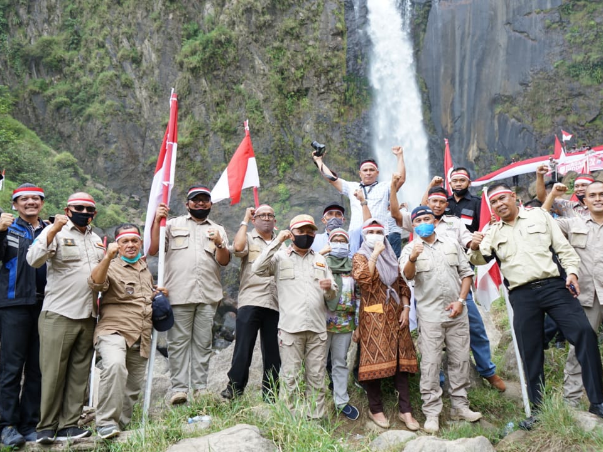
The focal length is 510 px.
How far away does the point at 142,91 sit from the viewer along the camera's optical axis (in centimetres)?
2543

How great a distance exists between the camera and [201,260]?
16.0ft

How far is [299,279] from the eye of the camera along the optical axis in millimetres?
4637

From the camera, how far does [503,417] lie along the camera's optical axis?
16.7 feet

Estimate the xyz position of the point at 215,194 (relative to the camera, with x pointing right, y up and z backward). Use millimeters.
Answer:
(-961, 356, -5683)

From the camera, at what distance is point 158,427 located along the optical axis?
3.84 meters

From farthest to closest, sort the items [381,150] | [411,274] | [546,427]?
[381,150] → [411,274] → [546,427]

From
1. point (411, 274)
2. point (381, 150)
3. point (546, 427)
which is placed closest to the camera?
point (546, 427)

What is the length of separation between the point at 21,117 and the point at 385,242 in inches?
1084

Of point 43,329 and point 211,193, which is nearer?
point 43,329

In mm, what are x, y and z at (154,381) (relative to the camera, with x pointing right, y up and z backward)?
(-2022, -2133, -6959)

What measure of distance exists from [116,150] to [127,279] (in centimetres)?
2292

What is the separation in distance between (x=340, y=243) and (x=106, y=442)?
102 inches

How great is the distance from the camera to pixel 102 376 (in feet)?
13.0

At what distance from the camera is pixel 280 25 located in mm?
24620

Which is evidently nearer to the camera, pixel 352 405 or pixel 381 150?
pixel 352 405

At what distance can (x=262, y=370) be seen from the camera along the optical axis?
20.2 ft

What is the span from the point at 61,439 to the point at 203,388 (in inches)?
49.2

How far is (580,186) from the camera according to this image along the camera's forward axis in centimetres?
548

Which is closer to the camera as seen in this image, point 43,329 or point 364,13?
point 43,329

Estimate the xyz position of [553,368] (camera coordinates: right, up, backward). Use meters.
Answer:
(2.89, -1.64, -5.84)

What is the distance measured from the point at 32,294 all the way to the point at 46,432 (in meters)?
1.09

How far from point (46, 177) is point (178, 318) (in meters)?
19.2
